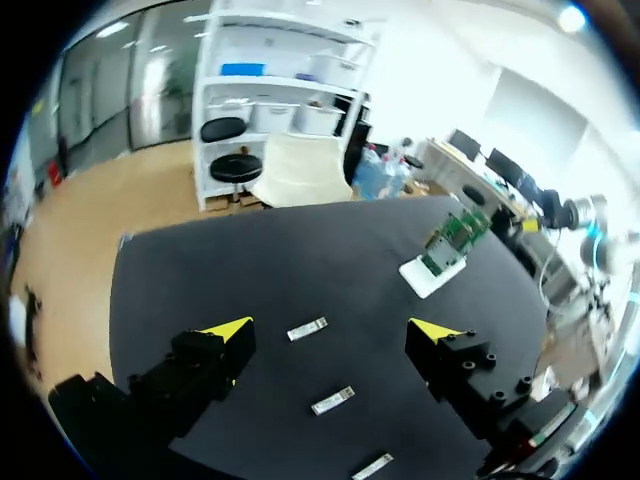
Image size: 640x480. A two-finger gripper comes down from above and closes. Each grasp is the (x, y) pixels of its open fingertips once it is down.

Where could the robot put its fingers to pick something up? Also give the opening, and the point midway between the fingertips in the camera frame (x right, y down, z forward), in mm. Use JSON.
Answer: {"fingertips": [[325, 389], [340, 411]], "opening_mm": 36, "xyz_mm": [4, 192, 207]}

